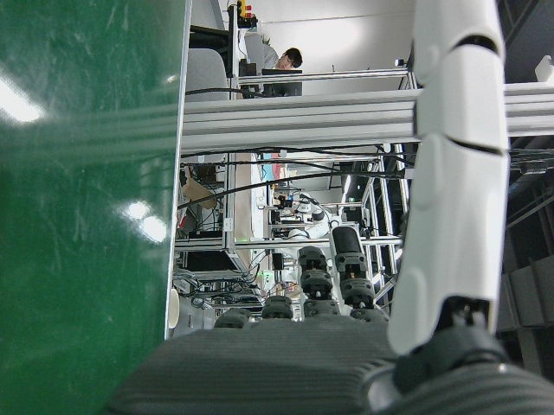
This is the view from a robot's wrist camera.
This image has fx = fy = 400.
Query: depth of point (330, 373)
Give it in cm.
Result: 7.7 cm
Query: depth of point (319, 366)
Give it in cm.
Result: 8.0 cm
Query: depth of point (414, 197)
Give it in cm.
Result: 7.7 cm
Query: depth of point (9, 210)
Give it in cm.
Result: 14.0 cm
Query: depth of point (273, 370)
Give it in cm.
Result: 7.9 cm
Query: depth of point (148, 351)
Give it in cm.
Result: 25.7 cm
